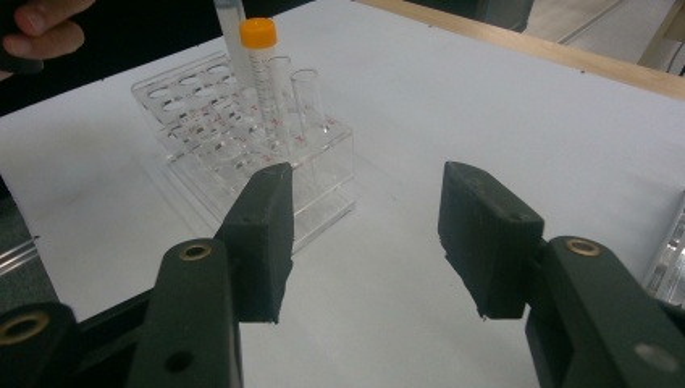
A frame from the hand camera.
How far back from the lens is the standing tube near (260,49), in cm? 20.0 cm
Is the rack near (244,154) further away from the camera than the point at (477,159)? no
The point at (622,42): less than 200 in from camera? yes
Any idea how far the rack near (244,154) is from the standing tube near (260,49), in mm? 61 mm
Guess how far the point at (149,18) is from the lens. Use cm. 58.6 cm
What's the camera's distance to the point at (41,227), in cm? 26.4 cm
